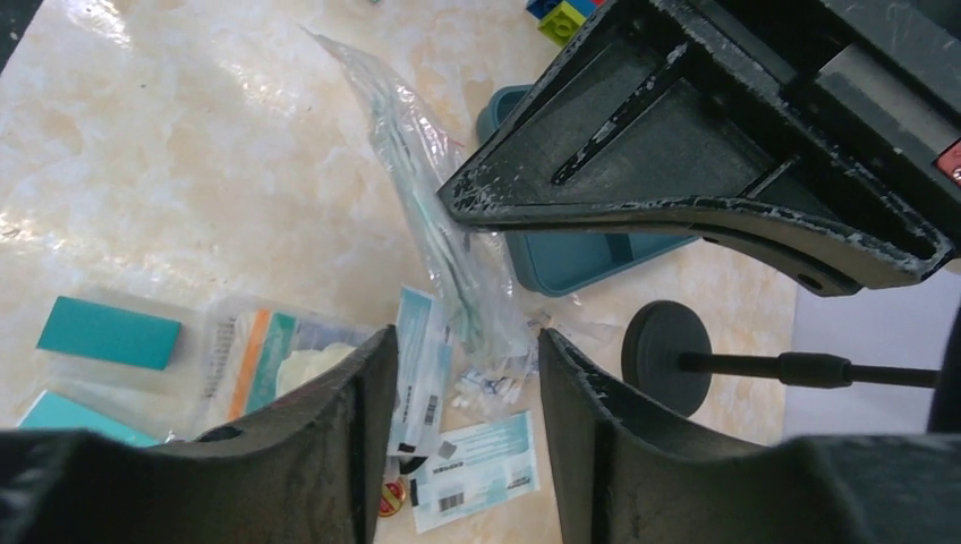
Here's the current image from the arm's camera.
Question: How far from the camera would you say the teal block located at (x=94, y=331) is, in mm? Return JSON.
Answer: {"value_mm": 225}

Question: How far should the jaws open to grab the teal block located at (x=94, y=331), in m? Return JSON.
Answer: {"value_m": 0.025}

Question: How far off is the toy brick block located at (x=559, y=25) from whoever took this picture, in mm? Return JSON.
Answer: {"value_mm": 403}

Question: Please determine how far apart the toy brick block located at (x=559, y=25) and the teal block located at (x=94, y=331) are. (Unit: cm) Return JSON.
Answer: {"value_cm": 38.2}

